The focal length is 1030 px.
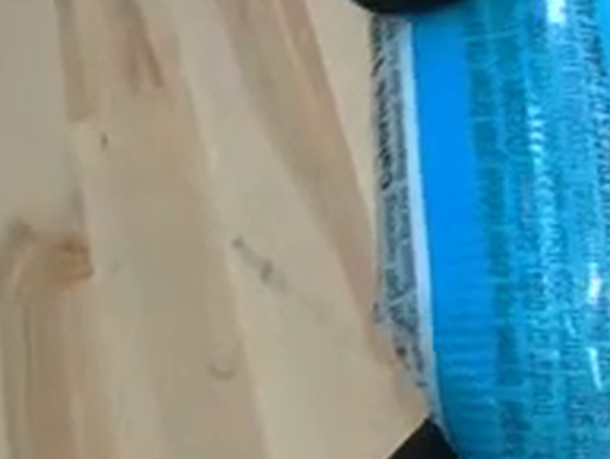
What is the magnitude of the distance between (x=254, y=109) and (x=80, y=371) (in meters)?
0.100

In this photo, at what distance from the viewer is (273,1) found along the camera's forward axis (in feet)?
1.204

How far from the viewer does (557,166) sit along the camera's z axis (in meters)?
0.083

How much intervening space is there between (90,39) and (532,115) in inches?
12.69

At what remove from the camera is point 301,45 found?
0.353 meters

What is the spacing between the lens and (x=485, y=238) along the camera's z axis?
8.3 cm

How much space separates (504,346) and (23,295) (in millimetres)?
284

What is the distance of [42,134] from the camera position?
0.374 meters

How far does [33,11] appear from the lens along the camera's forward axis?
405 millimetres

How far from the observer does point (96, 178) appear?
356 millimetres

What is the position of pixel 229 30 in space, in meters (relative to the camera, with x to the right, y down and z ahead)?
(-0.025, -0.068, 0.367)

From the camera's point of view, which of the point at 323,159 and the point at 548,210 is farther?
the point at 323,159

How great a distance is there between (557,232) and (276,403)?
0.222 meters

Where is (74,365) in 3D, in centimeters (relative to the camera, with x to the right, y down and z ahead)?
(-6.9, 4.2, 32.5)

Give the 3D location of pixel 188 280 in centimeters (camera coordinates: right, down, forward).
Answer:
(-3.5, 1.6, 32.5)

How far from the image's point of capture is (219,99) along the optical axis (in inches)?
13.95

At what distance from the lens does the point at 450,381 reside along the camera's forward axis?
3.24 inches

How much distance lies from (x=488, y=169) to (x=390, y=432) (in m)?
0.205
